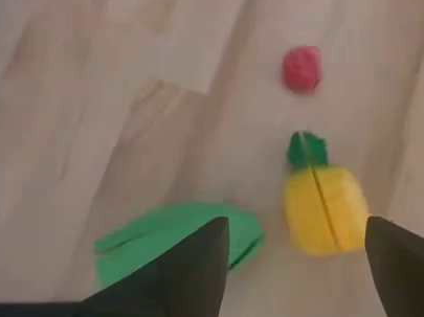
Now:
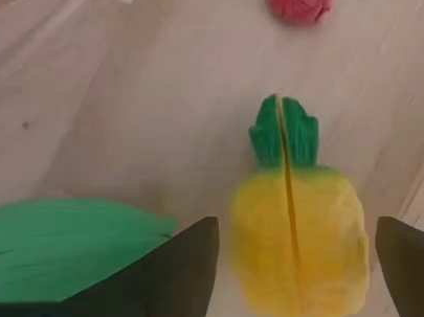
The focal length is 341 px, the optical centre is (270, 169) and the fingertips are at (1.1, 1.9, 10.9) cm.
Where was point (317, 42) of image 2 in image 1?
[317, 99]
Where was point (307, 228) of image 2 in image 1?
[330, 196]
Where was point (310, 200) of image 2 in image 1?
[329, 181]
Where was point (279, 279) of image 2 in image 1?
[318, 231]
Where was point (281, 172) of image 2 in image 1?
[309, 170]
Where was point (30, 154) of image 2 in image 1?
[160, 181]
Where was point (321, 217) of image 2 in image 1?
[338, 190]
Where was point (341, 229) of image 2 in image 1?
[351, 196]
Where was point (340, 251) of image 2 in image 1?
[352, 207]
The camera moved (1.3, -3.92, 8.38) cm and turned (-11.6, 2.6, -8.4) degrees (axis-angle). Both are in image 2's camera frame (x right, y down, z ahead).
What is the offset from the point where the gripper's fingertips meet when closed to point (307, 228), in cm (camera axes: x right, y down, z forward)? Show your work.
Match in image 1: (330, 196)
Lens distortion: small
With the camera's turn undone = (330, 196) rotated by (11.6, -2.6, 8.4) degrees = (315, 134)
Parallax in y = 134 - 228 = -94 px
Pixels from centre = 134 - 169 = -35 px
Depth = (focal length · move down - pixels from centre · move ahead) / parallax = (341 · (-3.92) - (-35) · 8.38) / (-94) = (-1336.72 - (-293.3)) / (-94) = -1043.42 / (-94) = 11.1 cm
Right of the camera = (x - centre x) · depth / focal length = (307 - 270) · 11.1 / 341 = 1.2 cm
Down from the camera = (y - centre y) · depth / focal length = (228 - 169) · 11.1 / 341 = 1.9 cm
Offset = (right, down, depth) - fingertips = (1.2, 1.9, 11.1) - (1.1, 1.9, 10.9) = (0.1, 0.0, 0.2) cm
Would closing now pinch that exact spot? yes
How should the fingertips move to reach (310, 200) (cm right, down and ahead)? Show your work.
Match in image 1: (329, 181)
Lens distortion: small
With the camera's turn undone = (329, 181) rotated by (11.6, -2.6, 8.4) degrees = (316, 119)
Parallax in y = 119 - 200 = -81 px
Pixels from centre = 119 - 169 = -50 px
Depth = (focal length · move down - pixels from centre · move ahead) / parallax = (341 · (-3.92) - (-50) · 8.38) / (-81) = (-1336.72 - (-419)) / (-81) = -917.72 / (-81) = 11.3 cm
Right of the camera = (x - centre x) · depth / focal length = (310 - 270) · 11.3 / 341 = 1.3 cm
Down from the camera = (y - centre y) · depth / focal length = (200 - 169) · 11.3 / 341 = 1.0 cm
Offset = (right, down, depth) - fingertips = (1.3, 1.0, 11.3) - (1.1, 1.9, 10.9) = (0.2, -0.9, 0.4) cm
Would closing now pinch that exact spot? maybe
